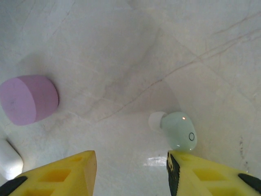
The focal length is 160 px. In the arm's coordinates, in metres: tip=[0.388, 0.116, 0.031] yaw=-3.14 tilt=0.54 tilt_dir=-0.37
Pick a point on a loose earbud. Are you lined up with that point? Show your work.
Loose earbud: at (176, 131)
Going straight down, the gripper lands at: (144, 143)
Error right in the picture ≈ 0.022 m
Error up in the picture ≈ 0.016 m
Picture right, in the arm's axes = (cos(yaw), sin(yaw)) = (cos(-3.14), sin(-3.14)) = (-1.000, -0.002)
Picture up, in the arm's axes = (-sin(yaw), cos(yaw)) = (0.002, -1.000)
Move = error right × picture right + error up × picture up = 0.022 × (-1.000, -0.002) + 0.016 × (0.002, -1.000) = (-0.022, -0.016) m
New position = tip + move = (0.388, 0.116) + (-0.022, -0.016) = (0.366, 0.100) m
Distance to move = √((-0.022)² + (-0.016)²) = 0.027 m
Lined up (within 0.02 m)? 0.027 ≥ 0.02, so no
